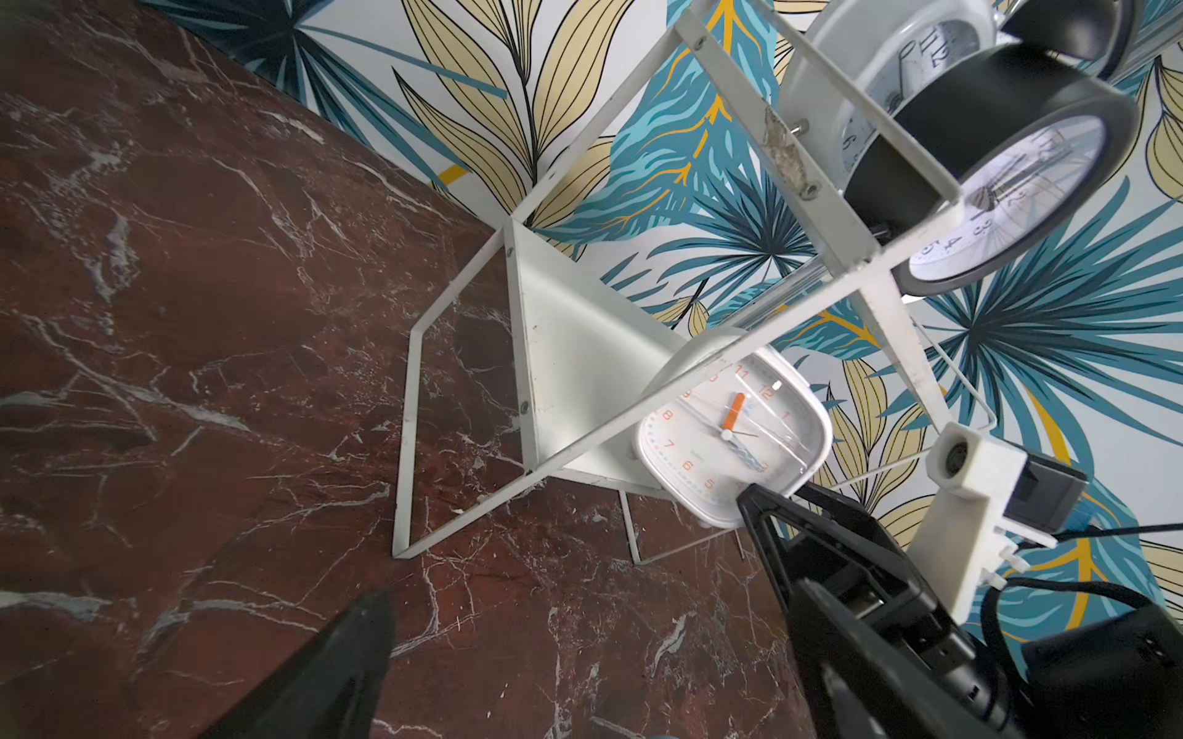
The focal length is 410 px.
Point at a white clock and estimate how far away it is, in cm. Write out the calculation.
Pixel: (741, 432)
Edges: (666, 488), (812, 394)
Size in the image = √((812 - 666)² + (488 - 394)²) = 174 px
Real size ≈ 8.9 cm
Depth = focal length · real size / size in the image = 410 · 8.9 / 174 = 21.0 cm
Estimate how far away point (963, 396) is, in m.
0.674
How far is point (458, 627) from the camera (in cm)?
31.2
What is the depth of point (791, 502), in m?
0.217
